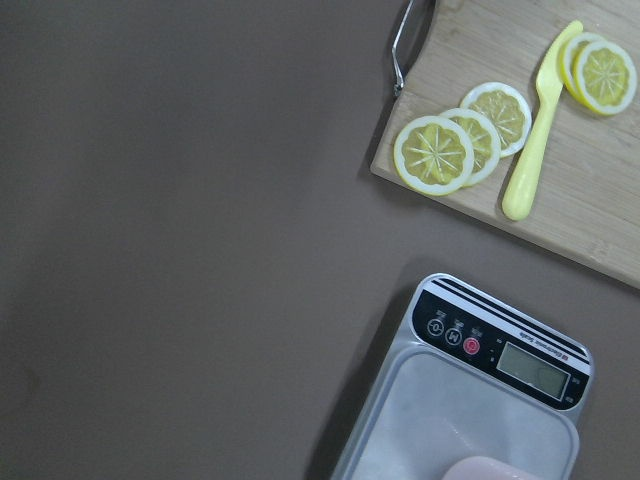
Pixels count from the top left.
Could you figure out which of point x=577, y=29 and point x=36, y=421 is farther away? Point x=577, y=29 is deeper.
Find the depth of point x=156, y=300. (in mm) Approximately 327 mm.
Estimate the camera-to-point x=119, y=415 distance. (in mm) Its depth is about 316 mm.
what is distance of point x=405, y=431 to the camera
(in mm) Approximately 304 mm.
